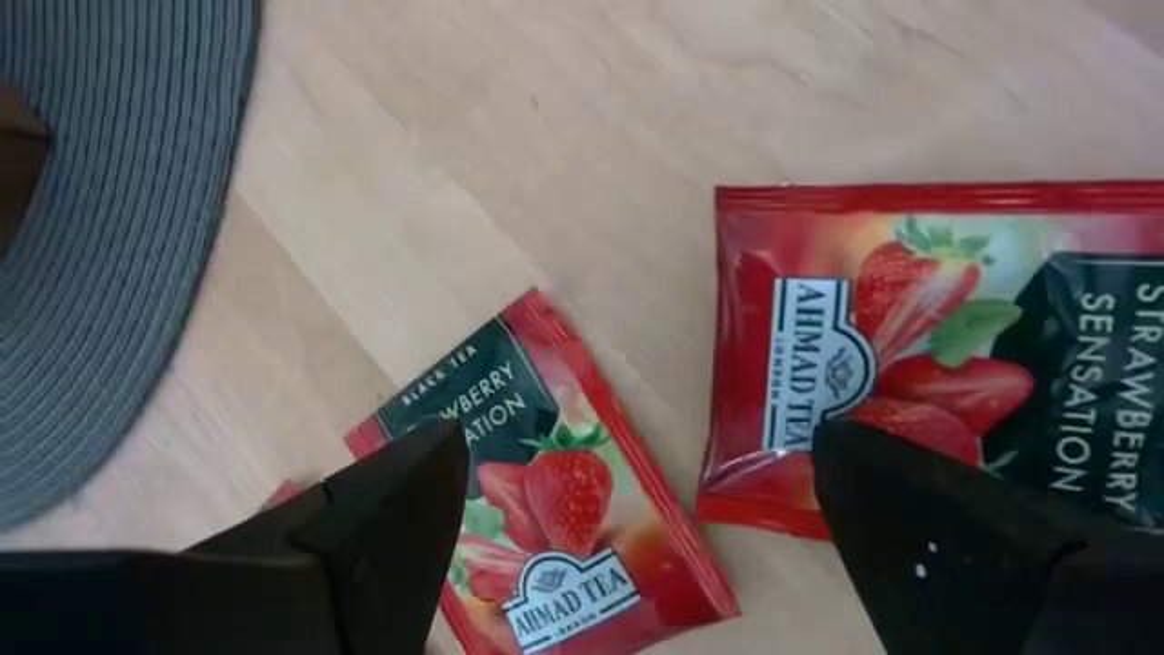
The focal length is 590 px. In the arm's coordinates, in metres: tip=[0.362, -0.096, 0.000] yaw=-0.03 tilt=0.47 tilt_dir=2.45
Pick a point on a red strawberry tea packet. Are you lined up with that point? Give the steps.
Red strawberry tea packet: at (943, 308)
Spot straight below the gripper: (648, 423)
Offset right in the image ≈ 0.047 m
Offset up in the image ≈ 0.023 m
Image right, in the arm's axes = (cos(yaw), sin(yaw)) = (cos(-0.03), sin(-0.03)) = (1.000, -0.030)
Image up, in the arm's axes = (-sin(yaw), cos(yaw)) = (0.030, 1.000)
Move = offset right · image right + offset up · image up = 0.047 · (1.000, -0.030) + 0.023 · (0.030, 1.000) = (0.048, 0.022) m
Target = tip + move = (0.362, -0.096) + (0.048, 0.022) = (0.410, -0.074) m
Length of the move = √(0.048² + 0.022²) = 0.053 m
Lined up (within 0.02 m)? 0.053 ≥ 0.02, so no
